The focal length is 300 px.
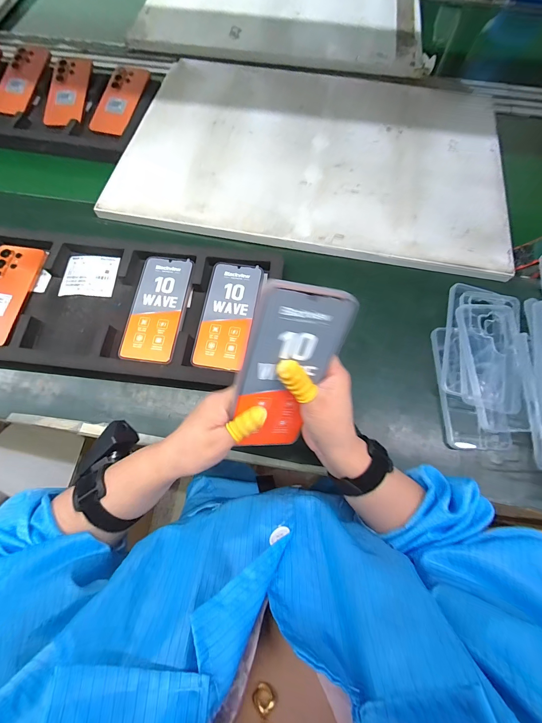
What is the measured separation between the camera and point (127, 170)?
536 mm

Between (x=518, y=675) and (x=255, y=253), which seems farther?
(x=255, y=253)

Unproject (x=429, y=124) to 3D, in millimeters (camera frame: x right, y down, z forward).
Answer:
(309, -463, 578)

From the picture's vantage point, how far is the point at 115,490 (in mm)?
276

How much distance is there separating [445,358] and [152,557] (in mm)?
429

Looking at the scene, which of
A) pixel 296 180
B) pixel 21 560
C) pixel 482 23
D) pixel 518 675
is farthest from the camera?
pixel 482 23

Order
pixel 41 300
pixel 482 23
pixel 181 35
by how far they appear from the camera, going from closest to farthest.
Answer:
pixel 41 300 → pixel 181 35 → pixel 482 23

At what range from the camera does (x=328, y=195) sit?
517mm

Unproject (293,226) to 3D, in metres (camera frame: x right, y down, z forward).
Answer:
(0.037, -0.224, 0.492)

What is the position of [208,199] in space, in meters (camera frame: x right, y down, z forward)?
(-0.109, -0.282, 0.514)

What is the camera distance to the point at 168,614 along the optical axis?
202 millimetres

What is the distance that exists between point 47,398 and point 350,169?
625 mm

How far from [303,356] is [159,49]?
895mm

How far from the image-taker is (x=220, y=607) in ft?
0.62

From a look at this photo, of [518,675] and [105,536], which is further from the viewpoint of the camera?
[105,536]

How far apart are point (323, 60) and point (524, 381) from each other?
0.80 meters

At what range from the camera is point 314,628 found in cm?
19.8

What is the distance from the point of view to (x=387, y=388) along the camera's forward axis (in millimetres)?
423

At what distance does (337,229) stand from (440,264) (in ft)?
0.56

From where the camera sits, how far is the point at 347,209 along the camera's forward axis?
1.662 ft

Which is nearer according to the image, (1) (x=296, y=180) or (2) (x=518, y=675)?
(2) (x=518, y=675)

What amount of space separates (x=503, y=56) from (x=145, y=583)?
152.6 cm

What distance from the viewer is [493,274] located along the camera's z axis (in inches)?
18.05
